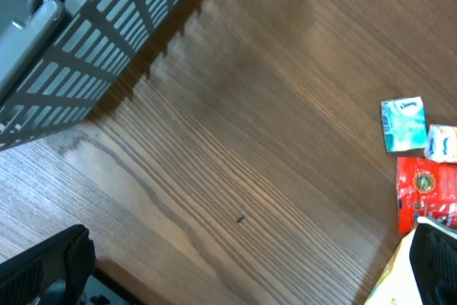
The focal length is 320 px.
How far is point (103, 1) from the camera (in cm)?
21.0
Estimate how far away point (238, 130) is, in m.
0.439
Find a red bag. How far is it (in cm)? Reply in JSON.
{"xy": [451, 192], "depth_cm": 44.6}
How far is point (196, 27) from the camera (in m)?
0.430
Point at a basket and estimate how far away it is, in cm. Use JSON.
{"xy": [28, 71], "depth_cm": 18.8}
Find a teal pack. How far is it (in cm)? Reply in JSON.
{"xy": [403, 117], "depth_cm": 43.8}
